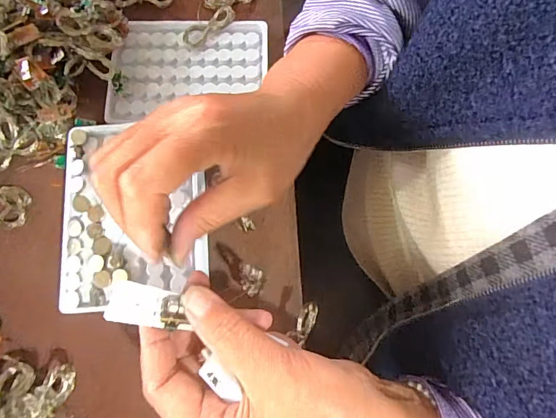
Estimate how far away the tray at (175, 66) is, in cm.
34.1
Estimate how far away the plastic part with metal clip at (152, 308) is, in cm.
22.0
